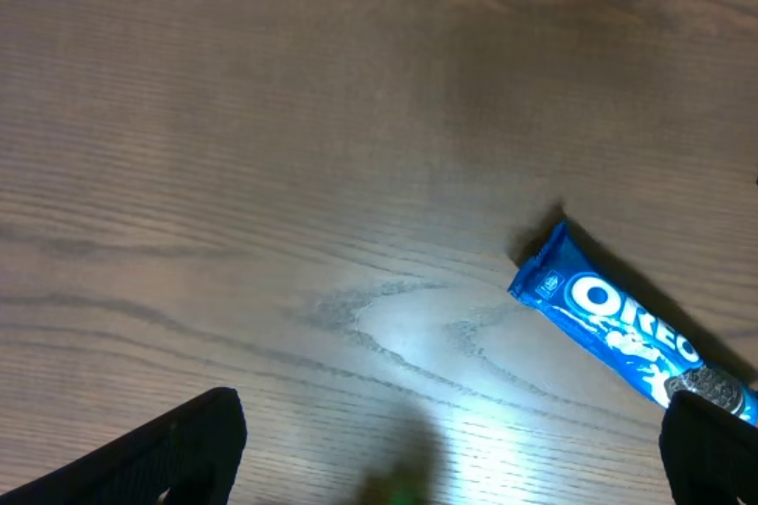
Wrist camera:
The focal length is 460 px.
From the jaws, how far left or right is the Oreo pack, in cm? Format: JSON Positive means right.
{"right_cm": 6.6}
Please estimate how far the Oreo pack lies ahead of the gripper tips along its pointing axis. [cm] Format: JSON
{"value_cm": 16.2}
